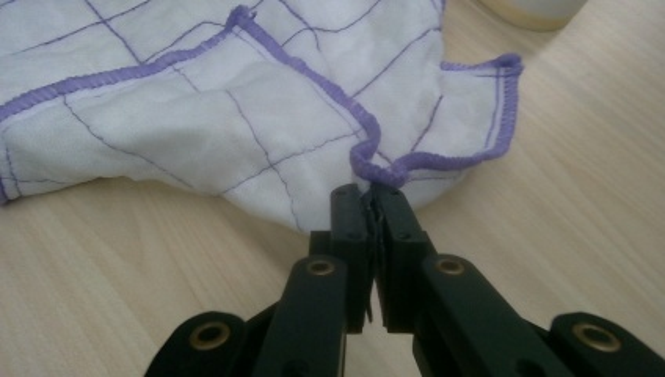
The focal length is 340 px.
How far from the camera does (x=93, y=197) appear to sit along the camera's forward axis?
148 mm

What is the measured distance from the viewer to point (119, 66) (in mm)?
176

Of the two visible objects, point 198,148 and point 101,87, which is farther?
point 101,87

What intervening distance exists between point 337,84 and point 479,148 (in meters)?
0.077

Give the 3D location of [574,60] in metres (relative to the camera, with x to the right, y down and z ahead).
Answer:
(0.151, -0.080, 0.209)

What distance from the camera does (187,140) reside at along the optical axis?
14.2 cm

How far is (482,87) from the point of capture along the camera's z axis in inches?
6.98

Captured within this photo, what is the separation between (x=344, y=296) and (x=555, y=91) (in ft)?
0.659

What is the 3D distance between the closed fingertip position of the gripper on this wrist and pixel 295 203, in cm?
3.2

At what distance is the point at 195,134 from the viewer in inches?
5.58

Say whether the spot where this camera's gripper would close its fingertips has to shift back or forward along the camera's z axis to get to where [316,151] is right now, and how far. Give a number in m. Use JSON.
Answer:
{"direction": "forward", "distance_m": 0.027}

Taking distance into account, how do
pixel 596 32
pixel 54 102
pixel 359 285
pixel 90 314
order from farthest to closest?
1. pixel 596 32
2. pixel 54 102
3. pixel 90 314
4. pixel 359 285

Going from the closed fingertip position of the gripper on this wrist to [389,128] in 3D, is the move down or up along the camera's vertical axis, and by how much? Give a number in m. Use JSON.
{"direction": "up", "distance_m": 0.037}

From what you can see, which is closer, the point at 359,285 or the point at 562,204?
the point at 359,285

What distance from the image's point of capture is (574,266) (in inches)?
6.05

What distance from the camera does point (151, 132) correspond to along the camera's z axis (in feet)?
0.464

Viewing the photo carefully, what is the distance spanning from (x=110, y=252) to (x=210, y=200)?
0.045 metres

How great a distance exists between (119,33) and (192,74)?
54 millimetres

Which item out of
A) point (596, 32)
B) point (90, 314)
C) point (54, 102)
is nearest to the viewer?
point (90, 314)

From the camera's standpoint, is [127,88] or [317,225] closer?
[317,225]

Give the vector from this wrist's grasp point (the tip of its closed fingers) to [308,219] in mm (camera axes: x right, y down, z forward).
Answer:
(-18, 3, 18)

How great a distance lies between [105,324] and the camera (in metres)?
0.129

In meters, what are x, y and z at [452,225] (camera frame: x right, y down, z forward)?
(0.056, 0.016, 0.157)

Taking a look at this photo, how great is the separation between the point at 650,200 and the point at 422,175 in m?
0.128

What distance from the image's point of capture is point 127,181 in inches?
5.97

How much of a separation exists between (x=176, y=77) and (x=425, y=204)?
138 mm

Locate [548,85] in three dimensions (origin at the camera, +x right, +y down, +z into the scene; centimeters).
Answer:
(12.7, -6.1, 19.8)
